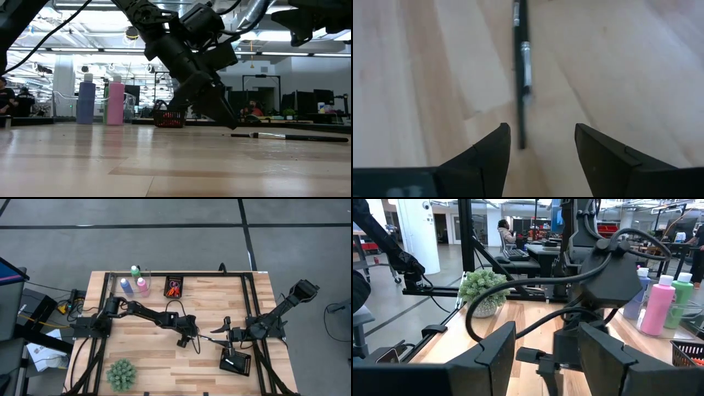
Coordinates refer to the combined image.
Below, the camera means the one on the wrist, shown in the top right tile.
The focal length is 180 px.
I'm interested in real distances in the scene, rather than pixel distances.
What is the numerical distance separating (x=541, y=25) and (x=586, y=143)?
0.115 meters

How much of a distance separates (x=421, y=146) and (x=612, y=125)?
0.143 metres

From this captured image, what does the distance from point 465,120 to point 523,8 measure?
0.376ft

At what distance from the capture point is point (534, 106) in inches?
5.30

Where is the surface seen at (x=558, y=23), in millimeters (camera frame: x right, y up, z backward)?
(25, 68, -157)

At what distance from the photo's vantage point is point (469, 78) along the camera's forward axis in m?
0.151

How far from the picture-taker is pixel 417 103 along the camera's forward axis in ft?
0.493

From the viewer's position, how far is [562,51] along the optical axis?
0.147 metres

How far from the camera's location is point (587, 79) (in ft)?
0.445

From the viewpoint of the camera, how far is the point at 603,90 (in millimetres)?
131

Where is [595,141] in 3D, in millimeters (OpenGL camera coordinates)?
(30, -19, -80)

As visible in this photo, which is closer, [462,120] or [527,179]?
[527,179]

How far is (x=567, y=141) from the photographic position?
123mm

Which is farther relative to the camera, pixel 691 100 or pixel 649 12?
pixel 649 12

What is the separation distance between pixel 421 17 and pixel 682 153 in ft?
0.831

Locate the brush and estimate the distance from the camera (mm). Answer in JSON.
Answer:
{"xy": [521, 82], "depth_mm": 142}

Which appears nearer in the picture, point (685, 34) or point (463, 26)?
point (685, 34)

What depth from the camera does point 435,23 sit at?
7.02 inches
